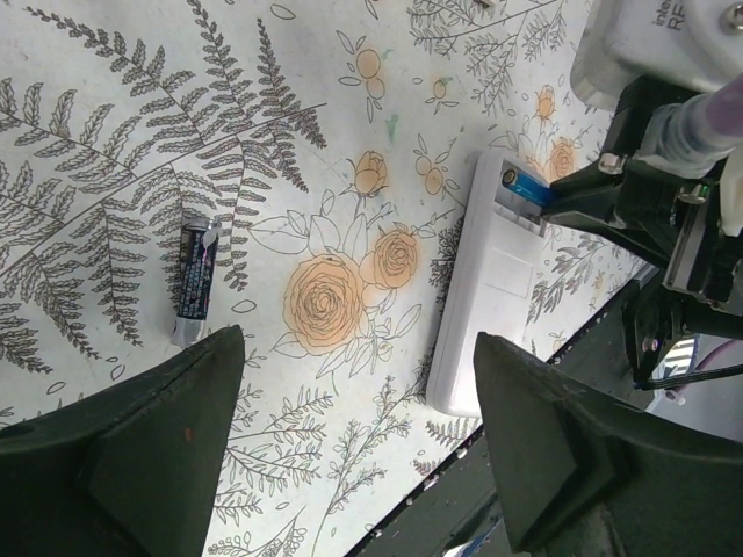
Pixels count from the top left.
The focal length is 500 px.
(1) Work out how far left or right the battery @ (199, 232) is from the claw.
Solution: Around 5.1 centimeters left.
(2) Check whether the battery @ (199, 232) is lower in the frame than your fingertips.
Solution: No.
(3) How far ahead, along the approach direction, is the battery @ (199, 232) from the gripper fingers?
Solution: Roughly 3.2 centimeters ahead of the tips.
